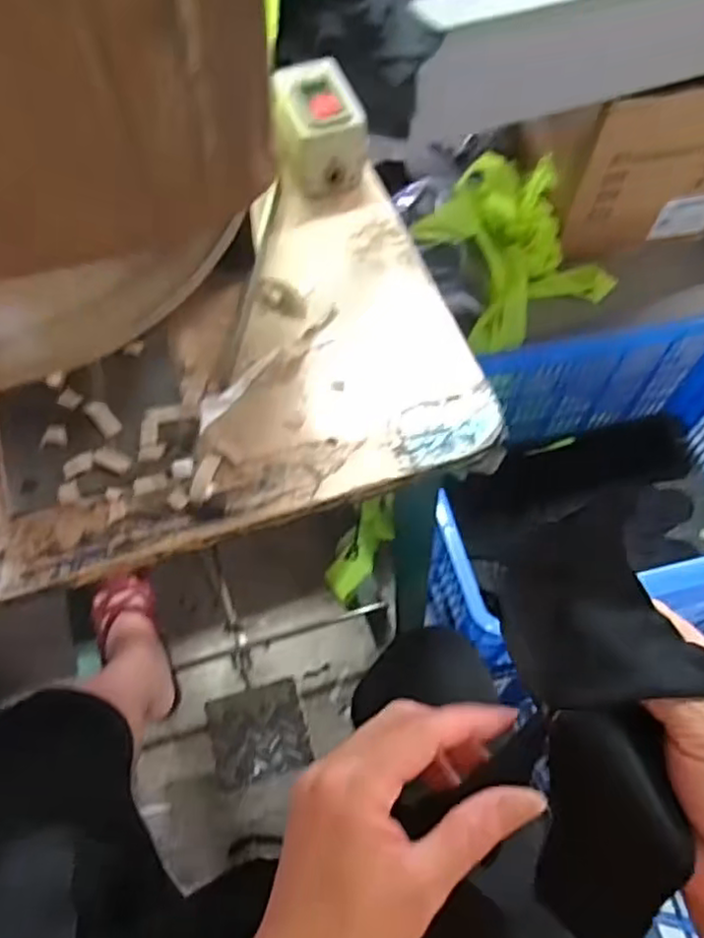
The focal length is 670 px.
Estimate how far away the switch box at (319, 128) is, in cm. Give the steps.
Edges: (319, 59), (319, 200)
Physical size ≈ 10.7 cm
Size in the image = 200 − 59 = 141 px
Distance from the camera = focal length × physical size ÷ size in the image = 670 × 10.7 ÷ 141 = 50.8 cm
